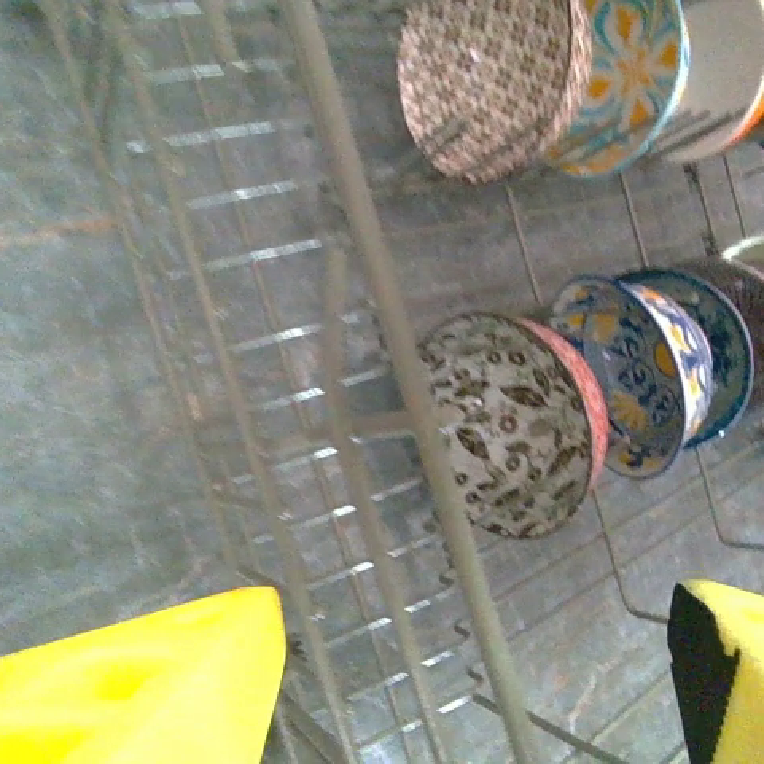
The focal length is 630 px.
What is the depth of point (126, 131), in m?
0.31
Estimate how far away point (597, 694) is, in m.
0.43
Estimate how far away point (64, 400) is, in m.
0.28
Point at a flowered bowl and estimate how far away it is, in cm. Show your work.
Pixel: (674, 358)
Edge pixels: (607, 279), (677, 452)
Apparent size = √((677 − 607)² + (452 − 279)²) = 187 px
Real size ≈ 10.0 cm
Depth = focal length × real size ÷ apparent size = 630 × 10.0 ÷ 187 = 33.7 cm
